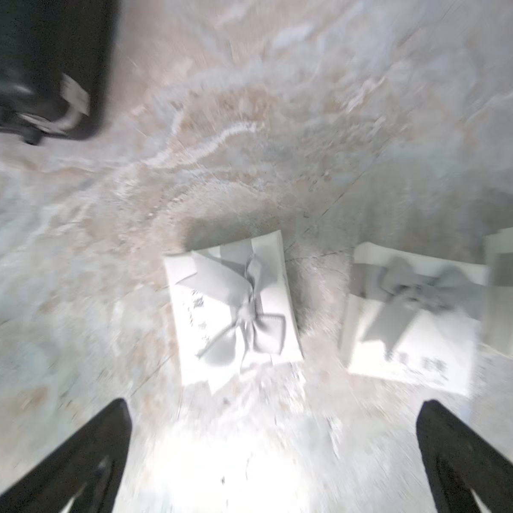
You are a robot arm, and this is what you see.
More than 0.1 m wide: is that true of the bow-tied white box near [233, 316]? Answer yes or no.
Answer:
no
